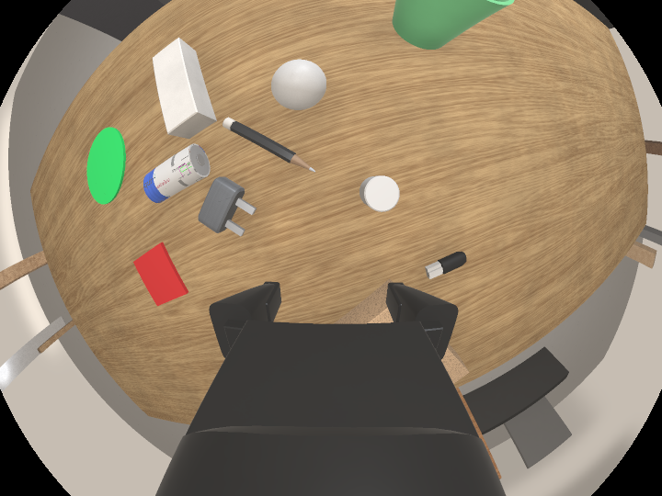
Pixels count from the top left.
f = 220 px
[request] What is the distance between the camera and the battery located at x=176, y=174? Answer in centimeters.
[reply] 14.8 cm, roughly.
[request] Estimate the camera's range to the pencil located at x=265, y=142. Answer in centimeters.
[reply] Roughly 16.4 cm.
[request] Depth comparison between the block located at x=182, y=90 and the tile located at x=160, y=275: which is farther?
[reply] Probably the tile.
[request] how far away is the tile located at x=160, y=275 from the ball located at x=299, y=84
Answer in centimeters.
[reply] Around 24.0 cm, point to point.
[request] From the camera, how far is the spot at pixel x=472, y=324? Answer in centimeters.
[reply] Depth: 23.1 cm.
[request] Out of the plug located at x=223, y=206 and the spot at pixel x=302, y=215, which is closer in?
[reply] I'd say the plug located at x=223, y=206.
